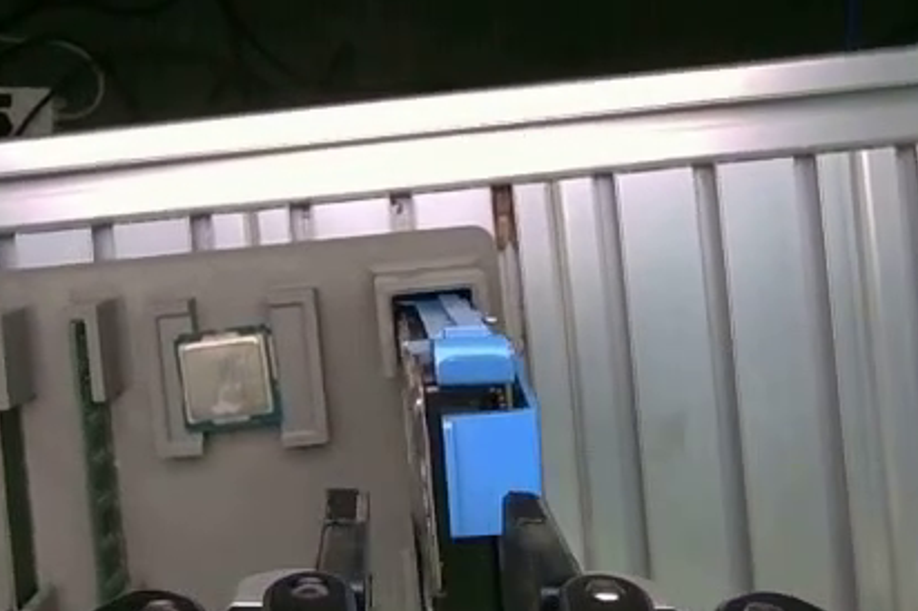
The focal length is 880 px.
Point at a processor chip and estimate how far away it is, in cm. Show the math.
Position in the image: (226, 369)
Edges: (221, 333), (234, 426)
Span in the image = sqrt((234 - 221)^2 + (426 - 333)^2) = 94 px
Physical span ≈ 3.5 cm
Distance from the camera = focal length * physical span / span in the image = 880 * 3.5 / 94 = 32.8 cm
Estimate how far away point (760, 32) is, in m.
1.167
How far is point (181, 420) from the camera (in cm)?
33.3
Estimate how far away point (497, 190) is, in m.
0.350
